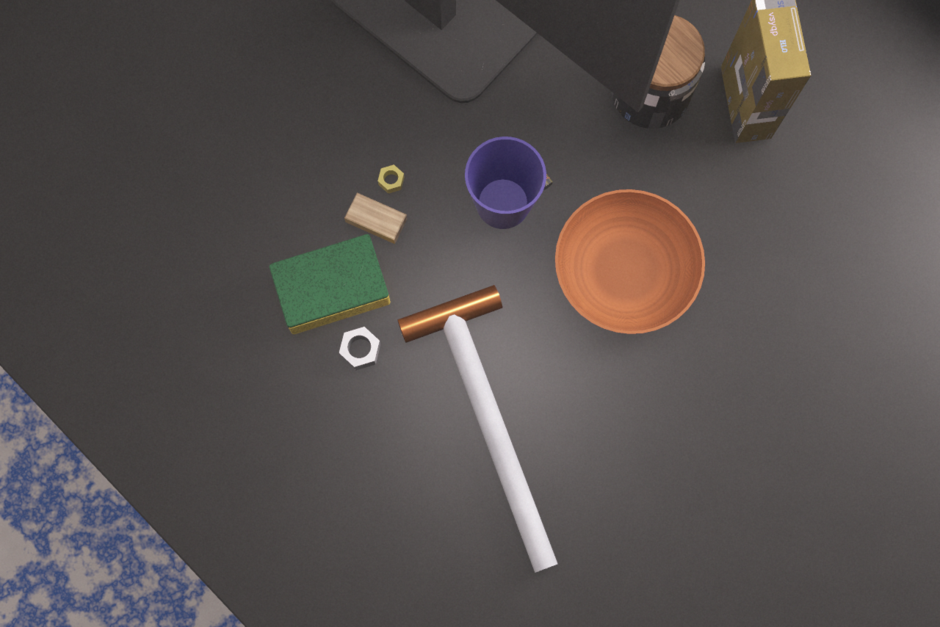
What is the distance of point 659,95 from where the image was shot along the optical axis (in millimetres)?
1356

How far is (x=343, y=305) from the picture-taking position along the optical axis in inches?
53.59

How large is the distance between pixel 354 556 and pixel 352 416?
14.5cm

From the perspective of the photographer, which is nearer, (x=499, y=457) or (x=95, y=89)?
(x=499, y=457)

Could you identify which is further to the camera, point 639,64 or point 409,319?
point 409,319

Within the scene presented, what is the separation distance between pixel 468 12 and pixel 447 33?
0.036 meters

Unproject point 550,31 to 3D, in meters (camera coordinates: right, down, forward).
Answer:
(0.082, -0.288, 1.326)

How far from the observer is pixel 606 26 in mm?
1224

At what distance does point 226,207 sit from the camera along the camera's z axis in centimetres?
142.7

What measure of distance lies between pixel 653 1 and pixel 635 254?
1.170ft

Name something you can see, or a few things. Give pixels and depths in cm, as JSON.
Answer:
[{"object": "bowl", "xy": [629, 261], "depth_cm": 141.0}, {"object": "block", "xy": [375, 218], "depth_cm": 140.6}]

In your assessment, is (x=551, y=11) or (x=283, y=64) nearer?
(x=551, y=11)

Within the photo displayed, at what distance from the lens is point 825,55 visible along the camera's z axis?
147.2 centimetres

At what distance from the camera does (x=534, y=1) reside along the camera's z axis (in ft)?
4.254

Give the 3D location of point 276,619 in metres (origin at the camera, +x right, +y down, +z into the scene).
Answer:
(-0.197, 0.312, 1.324)

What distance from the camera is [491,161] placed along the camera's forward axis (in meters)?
1.385

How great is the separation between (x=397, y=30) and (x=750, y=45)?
15.54 inches

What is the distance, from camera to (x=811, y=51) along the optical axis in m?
1.473
